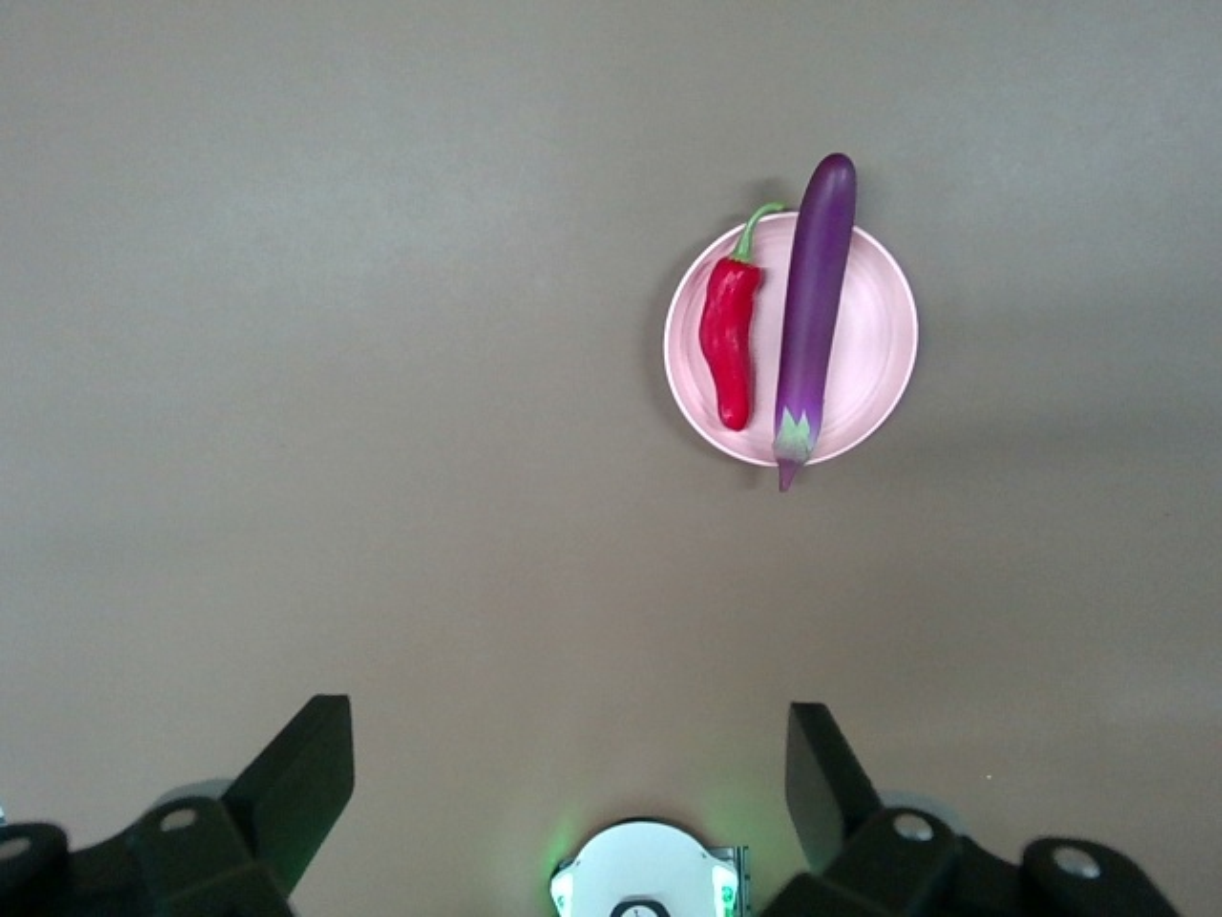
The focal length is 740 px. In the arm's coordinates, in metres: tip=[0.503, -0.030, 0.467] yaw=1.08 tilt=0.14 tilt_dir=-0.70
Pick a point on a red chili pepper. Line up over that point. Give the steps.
Red chili pepper: pixel (736, 277)
Spot straight below the gripper: (621, 413)
Offset right in the picture ≈ 0.088 m
Offset up in the picture ≈ 0.108 m
Picture right, in the arm's axes = (cos(yaw), sin(yaw)) = (cos(1.08), sin(1.08)) = (0.471, 0.882)
Picture up, in the arm's axes = (-sin(yaw), cos(yaw)) = (-0.882, 0.471)
Move = offset right * picture right + offset up * picture up = 0.088 * (0.471, 0.882) + 0.108 * (-0.882, 0.471) = (-0.054, 0.128) m
Target = tip + move = (0.503, -0.030) + (-0.054, 0.128) = (0.449, 0.098) m
Length of the move = sqrt((-0.054)^2 + 0.128^2) = 0.139 m
Lined up already (within 0.02 m)? 0.139 >= 0.02, so no
